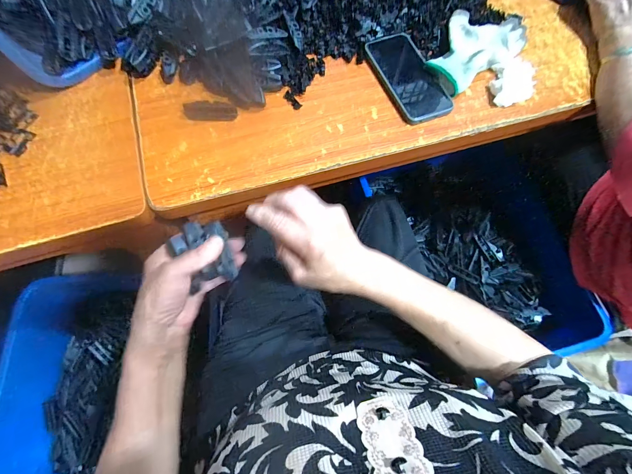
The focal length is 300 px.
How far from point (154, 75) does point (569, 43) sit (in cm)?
68.2

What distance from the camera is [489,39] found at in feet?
1.526

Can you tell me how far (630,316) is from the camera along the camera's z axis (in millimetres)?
623

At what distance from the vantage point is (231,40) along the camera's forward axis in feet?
1.385

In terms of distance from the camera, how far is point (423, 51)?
0.484 m

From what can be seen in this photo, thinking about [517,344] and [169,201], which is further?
[169,201]

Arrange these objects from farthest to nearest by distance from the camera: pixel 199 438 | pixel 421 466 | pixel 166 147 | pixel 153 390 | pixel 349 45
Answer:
pixel 349 45 → pixel 166 147 → pixel 199 438 → pixel 153 390 → pixel 421 466

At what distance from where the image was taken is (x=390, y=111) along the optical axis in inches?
17.38

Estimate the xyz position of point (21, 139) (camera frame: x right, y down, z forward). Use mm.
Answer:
(-411, -136, 413)

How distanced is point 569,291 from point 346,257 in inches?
27.31

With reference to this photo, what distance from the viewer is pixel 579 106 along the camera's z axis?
1.508 ft

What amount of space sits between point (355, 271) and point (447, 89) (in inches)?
12.67

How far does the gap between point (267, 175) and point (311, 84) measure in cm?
17.1

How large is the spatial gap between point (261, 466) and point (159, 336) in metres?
0.161

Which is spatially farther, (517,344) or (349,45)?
(349,45)

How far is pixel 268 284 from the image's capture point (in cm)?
43.4

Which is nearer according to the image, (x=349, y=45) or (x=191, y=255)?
(x=191, y=255)

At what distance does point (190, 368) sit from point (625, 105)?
0.697 m

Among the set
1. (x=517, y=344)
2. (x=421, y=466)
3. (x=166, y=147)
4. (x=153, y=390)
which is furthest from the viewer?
(x=166, y=147)

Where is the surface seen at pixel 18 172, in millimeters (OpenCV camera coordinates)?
(-400, -86, 397)

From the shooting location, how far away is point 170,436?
304 mm

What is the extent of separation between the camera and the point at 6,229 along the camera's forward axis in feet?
1.209

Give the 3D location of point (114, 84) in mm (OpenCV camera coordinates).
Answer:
(-308, -233, 451)
